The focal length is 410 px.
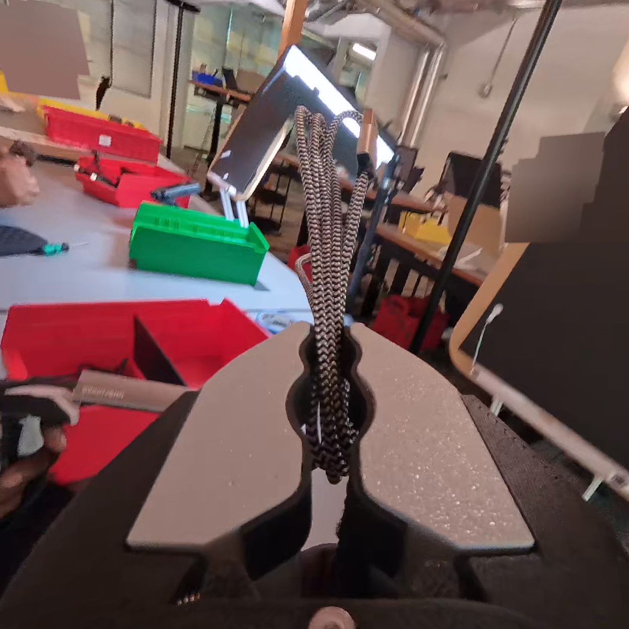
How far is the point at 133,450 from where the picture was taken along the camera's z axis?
0.08m

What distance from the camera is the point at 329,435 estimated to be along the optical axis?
0.392 feet

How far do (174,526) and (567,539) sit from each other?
63mm

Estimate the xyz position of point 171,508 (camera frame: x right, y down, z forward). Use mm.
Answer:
(-24, 33, 67)

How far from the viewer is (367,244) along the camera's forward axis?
1041 mm

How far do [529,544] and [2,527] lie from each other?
0.42m

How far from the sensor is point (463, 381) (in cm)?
246.0

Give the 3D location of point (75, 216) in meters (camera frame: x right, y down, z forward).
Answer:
(-0.628, -0.251, 1.139)

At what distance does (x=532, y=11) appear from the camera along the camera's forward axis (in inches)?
187.68

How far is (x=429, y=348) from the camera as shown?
2.79 meters

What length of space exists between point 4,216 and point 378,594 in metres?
1.13

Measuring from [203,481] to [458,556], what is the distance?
1.77 inches

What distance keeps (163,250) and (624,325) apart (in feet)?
2.74

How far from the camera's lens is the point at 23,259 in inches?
32.52

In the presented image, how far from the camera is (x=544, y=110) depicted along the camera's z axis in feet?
15.05

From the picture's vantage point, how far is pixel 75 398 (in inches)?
11.44

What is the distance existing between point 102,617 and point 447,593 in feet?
0.15

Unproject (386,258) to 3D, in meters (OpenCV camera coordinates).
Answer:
(0.499, -0.362, 2.829)
